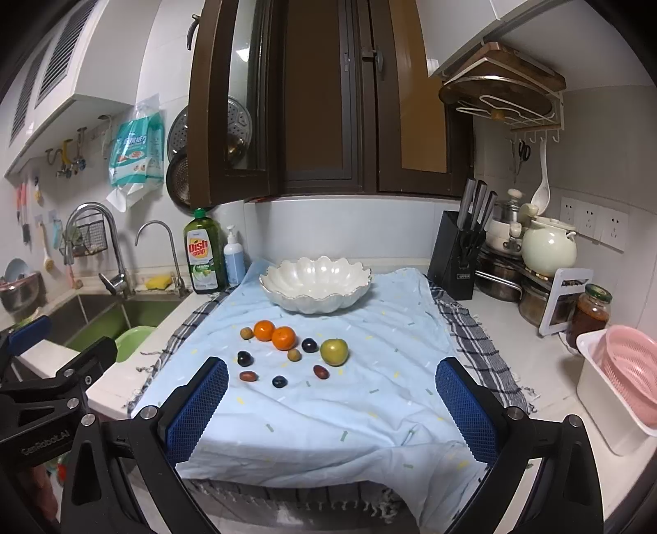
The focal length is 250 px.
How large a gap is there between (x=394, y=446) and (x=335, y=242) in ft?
2.009

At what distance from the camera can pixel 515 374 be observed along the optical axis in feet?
1.146

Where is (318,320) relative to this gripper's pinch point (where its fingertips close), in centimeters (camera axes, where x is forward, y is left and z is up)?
(43.2, 3.2, -4.7)

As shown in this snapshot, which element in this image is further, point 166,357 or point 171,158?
point 171,158

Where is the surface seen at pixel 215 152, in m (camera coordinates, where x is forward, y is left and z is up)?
(0.425, 0.236, 0.263)

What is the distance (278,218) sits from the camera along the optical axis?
73.8cm

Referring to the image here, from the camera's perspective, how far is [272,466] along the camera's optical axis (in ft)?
0.947

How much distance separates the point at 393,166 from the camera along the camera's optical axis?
74.0 cm

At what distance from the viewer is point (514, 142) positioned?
54.1 cm

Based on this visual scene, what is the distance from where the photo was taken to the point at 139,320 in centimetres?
73.0

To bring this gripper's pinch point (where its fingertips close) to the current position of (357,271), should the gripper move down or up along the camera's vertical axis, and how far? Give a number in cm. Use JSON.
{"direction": "up", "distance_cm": 6.7}

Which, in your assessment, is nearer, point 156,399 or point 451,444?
point 451,444

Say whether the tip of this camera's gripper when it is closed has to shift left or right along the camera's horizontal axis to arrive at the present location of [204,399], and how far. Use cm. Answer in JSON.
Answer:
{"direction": "left", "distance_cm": 5.1}

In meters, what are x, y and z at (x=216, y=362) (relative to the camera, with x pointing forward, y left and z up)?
(0.098, 0.050, -0.035)

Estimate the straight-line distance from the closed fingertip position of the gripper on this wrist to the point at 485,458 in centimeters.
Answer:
9.0

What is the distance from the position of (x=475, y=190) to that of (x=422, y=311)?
320mm

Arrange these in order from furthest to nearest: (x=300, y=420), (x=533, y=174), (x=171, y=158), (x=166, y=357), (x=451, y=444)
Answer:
(x=171, y=158)
(x=533, y=174)
(x=166, y=357)
(x=300, y=420)
(x=451, y=444)

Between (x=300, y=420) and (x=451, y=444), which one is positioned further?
(x=300, y=420)

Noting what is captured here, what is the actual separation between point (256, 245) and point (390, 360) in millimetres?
548

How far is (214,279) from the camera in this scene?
27.08 inches

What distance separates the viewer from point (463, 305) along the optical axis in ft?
2.000

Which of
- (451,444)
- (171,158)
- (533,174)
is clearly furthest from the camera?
(171,158)

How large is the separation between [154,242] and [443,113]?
1.125 meters

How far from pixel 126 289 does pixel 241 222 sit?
1.705 feet

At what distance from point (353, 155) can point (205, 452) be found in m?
0.909

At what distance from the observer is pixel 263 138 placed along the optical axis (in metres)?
0.614

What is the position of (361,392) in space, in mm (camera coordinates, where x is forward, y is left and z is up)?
(355, -44, -165)
